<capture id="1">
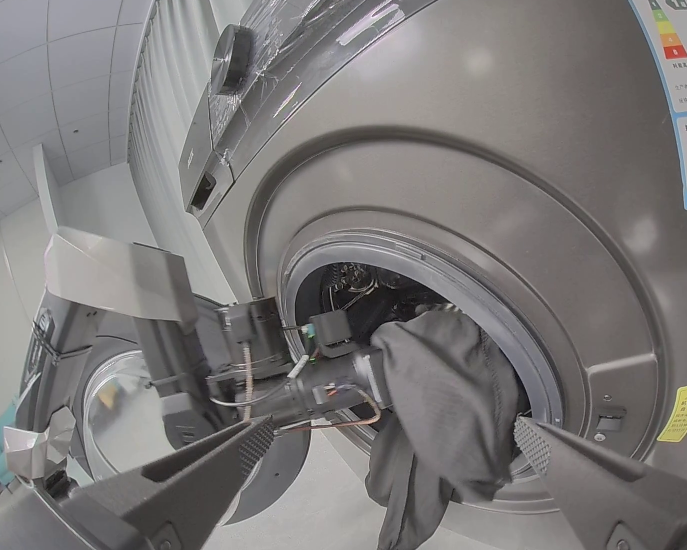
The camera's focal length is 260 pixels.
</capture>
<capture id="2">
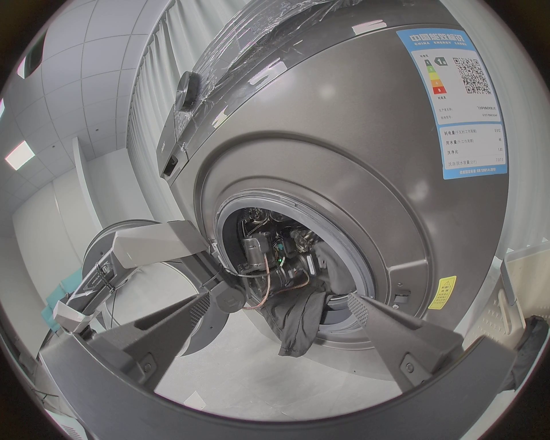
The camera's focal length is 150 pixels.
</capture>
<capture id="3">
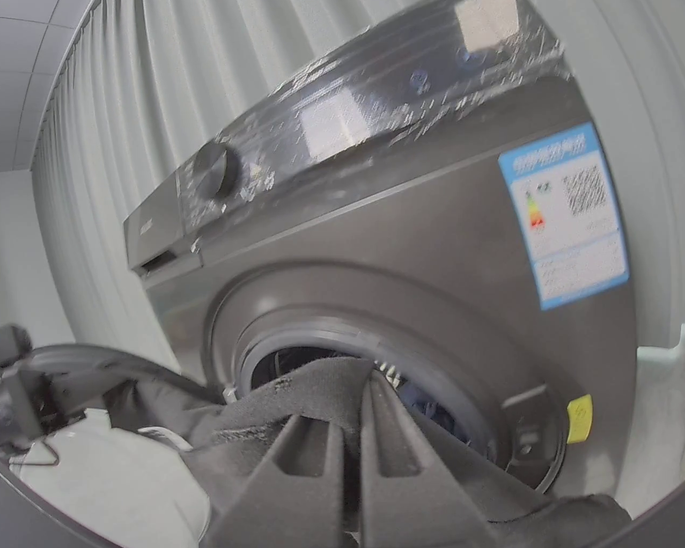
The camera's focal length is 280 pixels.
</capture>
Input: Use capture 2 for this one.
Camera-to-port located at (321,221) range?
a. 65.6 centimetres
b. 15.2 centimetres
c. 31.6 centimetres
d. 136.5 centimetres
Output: b
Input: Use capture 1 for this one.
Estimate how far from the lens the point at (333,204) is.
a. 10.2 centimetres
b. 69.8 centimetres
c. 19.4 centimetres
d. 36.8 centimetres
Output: c
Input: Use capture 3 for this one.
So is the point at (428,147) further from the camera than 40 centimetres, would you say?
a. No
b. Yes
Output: a
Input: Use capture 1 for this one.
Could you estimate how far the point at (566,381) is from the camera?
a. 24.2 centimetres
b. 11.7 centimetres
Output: b
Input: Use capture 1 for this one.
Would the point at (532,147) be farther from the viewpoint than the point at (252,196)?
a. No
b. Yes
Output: a
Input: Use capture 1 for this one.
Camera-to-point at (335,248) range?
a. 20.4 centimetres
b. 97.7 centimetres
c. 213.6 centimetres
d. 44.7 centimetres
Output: a
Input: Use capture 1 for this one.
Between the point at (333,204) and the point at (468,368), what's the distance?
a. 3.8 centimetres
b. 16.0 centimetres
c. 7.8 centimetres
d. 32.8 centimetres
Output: b
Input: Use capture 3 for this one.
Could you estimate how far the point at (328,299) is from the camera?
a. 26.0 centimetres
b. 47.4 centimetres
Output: a
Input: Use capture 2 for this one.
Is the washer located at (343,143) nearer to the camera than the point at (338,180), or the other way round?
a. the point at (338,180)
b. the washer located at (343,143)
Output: b
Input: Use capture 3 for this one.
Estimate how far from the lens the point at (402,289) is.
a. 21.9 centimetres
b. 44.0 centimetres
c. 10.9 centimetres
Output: a
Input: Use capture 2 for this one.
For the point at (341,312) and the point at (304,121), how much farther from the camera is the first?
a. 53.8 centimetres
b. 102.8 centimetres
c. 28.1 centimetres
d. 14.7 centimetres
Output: d
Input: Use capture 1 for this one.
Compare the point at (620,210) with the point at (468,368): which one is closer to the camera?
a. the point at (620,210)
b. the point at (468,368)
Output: a
